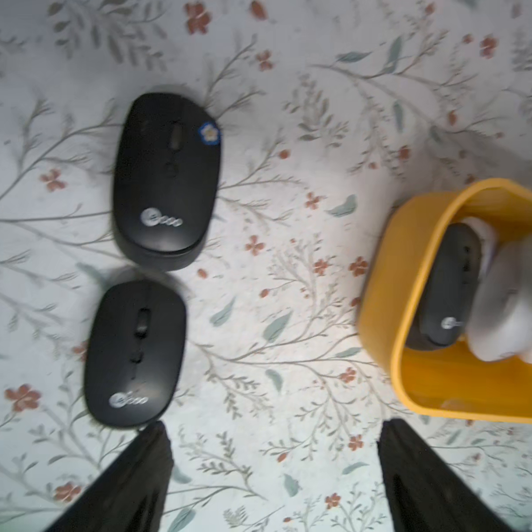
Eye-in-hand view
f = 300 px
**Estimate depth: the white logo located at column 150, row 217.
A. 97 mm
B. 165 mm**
B. 165 mm

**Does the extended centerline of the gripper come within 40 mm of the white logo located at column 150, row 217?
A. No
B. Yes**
A. No

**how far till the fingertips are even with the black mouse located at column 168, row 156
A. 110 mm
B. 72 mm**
A. 110 mm

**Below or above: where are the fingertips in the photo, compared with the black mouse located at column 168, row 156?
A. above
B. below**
B. below

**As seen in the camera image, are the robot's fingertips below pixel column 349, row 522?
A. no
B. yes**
A. no

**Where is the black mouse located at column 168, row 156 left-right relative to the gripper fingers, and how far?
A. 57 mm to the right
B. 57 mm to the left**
B. 57 mm to the left

